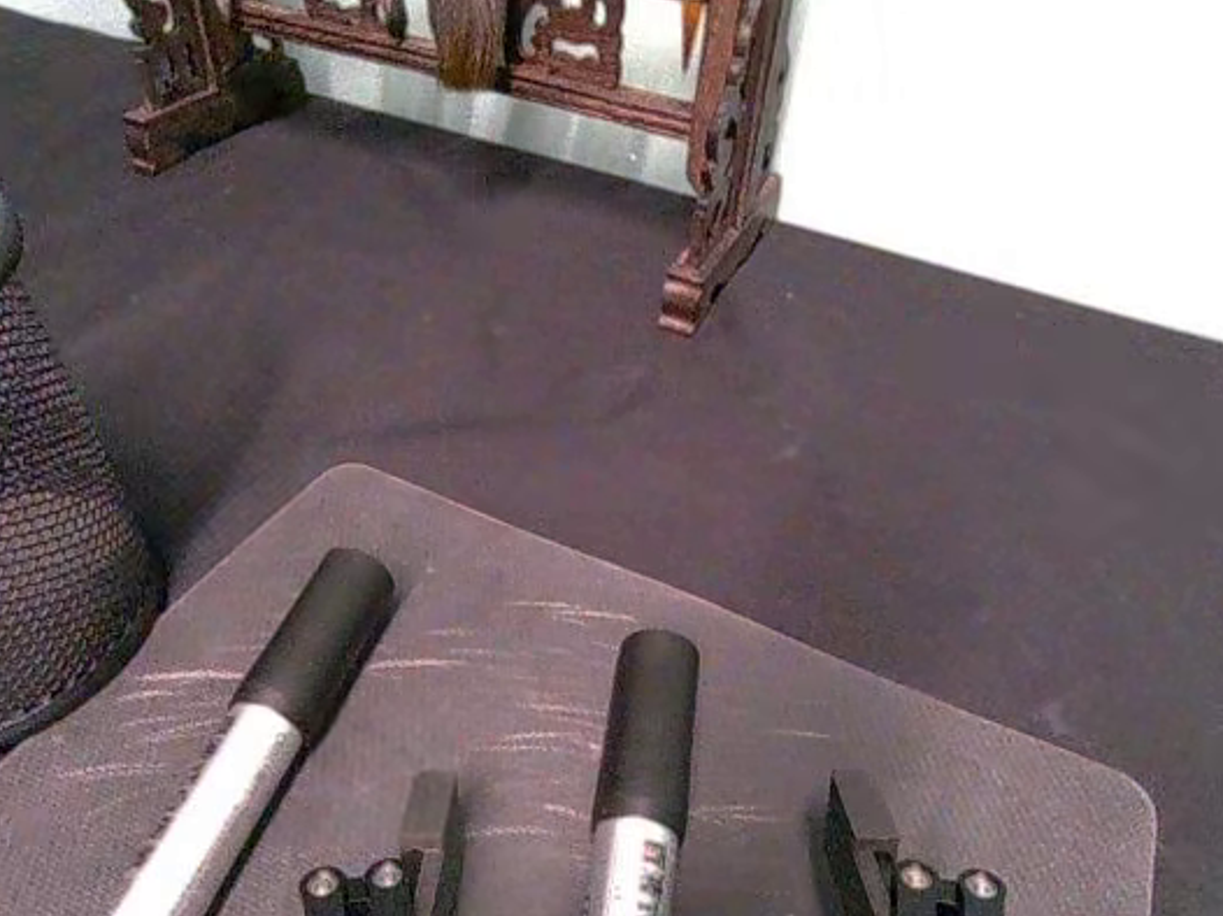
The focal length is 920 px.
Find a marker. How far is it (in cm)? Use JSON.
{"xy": [298, 680], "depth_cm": 19.8}
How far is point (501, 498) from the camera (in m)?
0.264
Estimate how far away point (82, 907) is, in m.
0.178
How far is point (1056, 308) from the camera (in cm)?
35.2
